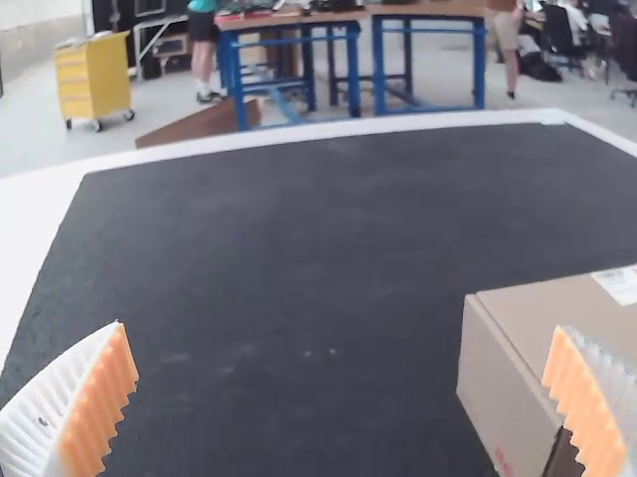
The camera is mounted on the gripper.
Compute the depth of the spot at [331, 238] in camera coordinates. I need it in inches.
24.7 inches
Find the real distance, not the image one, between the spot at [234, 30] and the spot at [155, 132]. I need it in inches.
29.4 inches
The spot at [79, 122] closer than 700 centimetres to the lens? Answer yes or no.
yes
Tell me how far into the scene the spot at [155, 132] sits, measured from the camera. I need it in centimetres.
293.6 centimetres
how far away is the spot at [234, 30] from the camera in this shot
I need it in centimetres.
290.3 centimetres
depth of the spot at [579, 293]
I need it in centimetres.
33.7 centimetres
